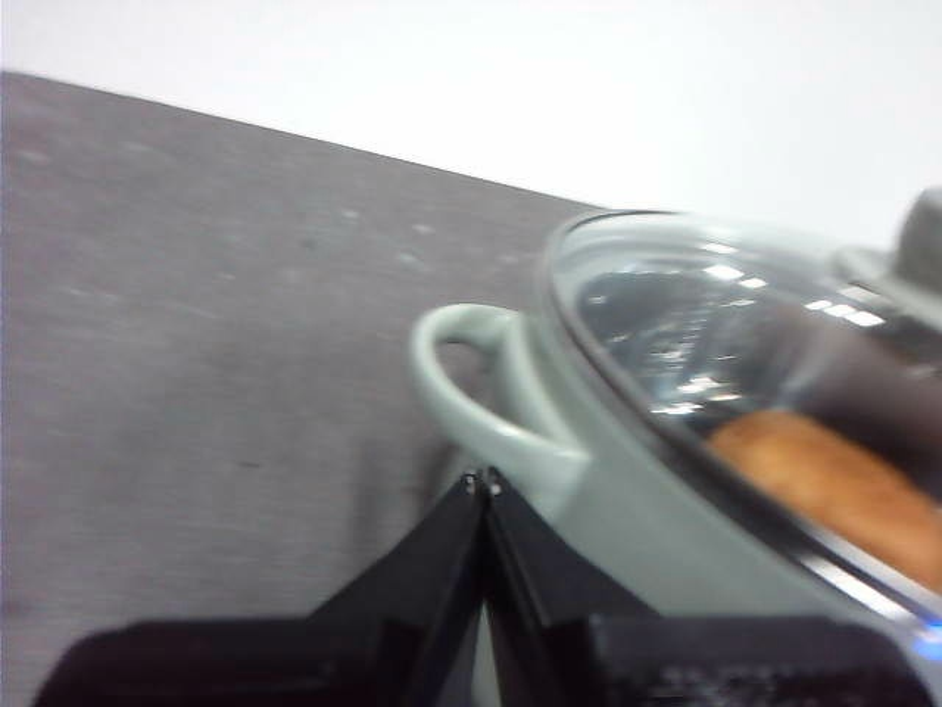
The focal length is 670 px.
[INFO] the lid distance from fingertips: 8.1in.
